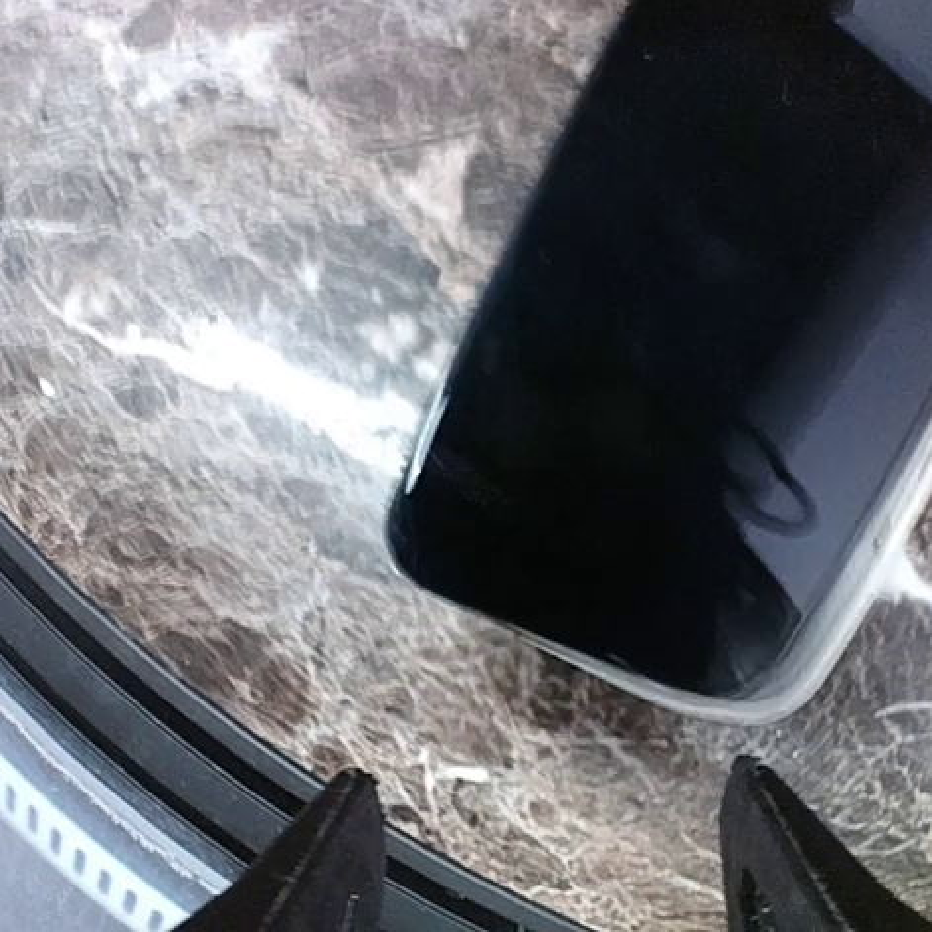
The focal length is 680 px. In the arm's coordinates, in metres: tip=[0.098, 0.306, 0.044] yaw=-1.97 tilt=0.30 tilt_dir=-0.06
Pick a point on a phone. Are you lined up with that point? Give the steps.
Phone: at (743, 293)
Spot straight below the gripper: (572, 696)
Error right in the image ≈ 0.029 m
Error up in the image ≈ 0.075 m
Image right, in the arm's axes = (cos(yaw), sin(yaw)) = (cos(-1.97), sin(-1.97)) = (-0.389, -0.921)
Image up, in the arm's axes = (-sin(yaw), cos(yaw)) = (0.921, -0.389)
Move = error right × image right + error up × image up = 0.029 × (-0.389, -0.921) + 0.075 × (0.921, -0.389) = (0.058, -0.056) m
New position = tip + move = (0.098, 0.306) + (0.058, -0.056) = (0.156, 0.250) m
Distance to move = √(0.058² + (-0.056)²) = 0.081 m
Lined up (within 0.02 m)? 0.081 ≥ 0.02, so no
